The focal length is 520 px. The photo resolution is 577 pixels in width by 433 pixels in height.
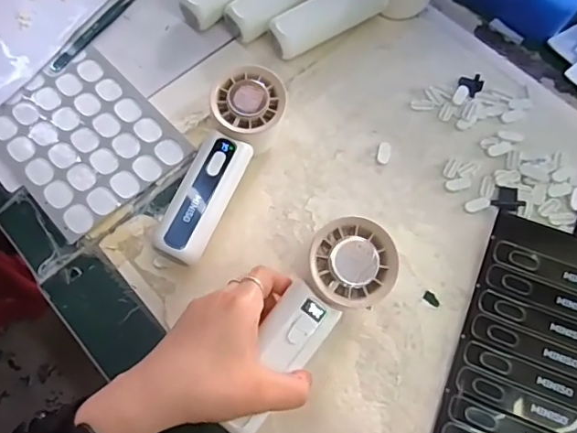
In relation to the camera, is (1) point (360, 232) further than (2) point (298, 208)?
No

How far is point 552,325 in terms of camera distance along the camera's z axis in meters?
0.390

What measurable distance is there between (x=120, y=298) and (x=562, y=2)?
0.456 m

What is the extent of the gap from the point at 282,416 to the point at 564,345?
201 millimetres

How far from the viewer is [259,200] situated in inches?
16.42

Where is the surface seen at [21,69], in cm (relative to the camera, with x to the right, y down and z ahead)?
(-24.8, -13.7, 45.5)

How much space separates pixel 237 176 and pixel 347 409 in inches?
7.20

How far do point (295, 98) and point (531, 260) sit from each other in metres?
0.225

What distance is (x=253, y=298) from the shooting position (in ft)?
1.058

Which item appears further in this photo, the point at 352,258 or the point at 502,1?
the point at 502,1

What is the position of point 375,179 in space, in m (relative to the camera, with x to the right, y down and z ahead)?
(0.068, -0.029, 0.434)

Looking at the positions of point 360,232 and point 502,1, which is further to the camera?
point 502,1

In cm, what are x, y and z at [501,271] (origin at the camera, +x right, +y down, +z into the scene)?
(15.2, 4.0, 40.1)

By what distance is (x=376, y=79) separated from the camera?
47.7cm

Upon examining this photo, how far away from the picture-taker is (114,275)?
1.257ft

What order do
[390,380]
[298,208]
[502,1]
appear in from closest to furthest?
[390,380]
[298,208]
[502,1]

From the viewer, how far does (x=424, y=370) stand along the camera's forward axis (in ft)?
1.224

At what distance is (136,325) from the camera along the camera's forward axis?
0.369 meters

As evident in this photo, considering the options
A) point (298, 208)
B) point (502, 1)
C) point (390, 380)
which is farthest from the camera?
point (502, 1)

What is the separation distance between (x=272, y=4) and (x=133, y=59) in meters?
0.137

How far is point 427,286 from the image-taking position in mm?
400

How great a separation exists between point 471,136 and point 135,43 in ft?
1.028

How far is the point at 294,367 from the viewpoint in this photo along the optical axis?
329mm
